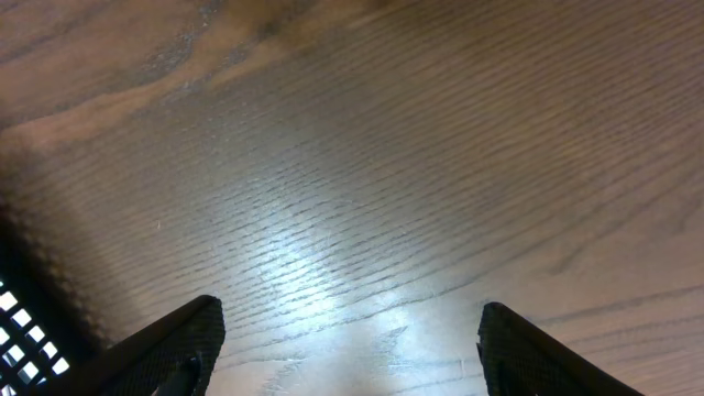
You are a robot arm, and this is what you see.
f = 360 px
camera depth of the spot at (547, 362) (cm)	6
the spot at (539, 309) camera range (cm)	23
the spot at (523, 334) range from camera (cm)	7
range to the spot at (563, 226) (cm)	21
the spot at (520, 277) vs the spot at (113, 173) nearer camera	spot at (113, 173)
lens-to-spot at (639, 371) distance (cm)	25
